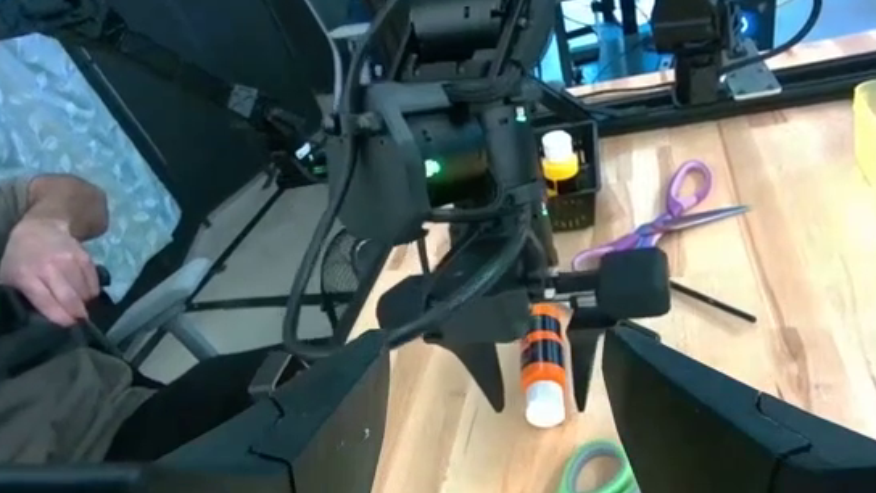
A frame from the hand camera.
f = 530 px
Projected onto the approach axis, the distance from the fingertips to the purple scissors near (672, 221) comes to 389 millimeters.
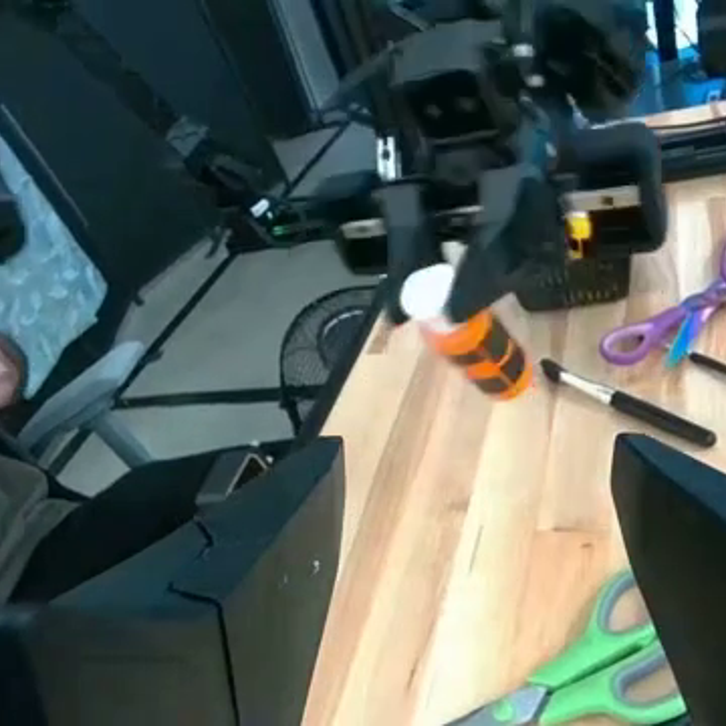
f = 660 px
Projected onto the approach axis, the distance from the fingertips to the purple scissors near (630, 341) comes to 368 millimeters.
